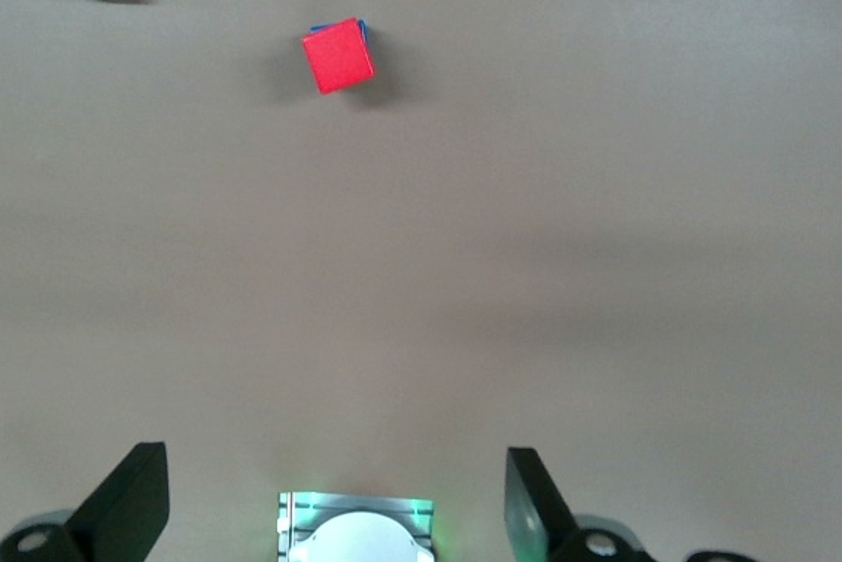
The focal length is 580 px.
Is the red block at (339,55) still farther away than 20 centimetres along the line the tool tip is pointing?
Yes.
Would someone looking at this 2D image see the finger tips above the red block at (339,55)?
No.
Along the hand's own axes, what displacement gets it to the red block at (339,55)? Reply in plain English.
In the end effector's own frame, reaching the red block at (339,55) takes a move of 0.8 inches left, 7.3 inches up and 13.6 inches forward.
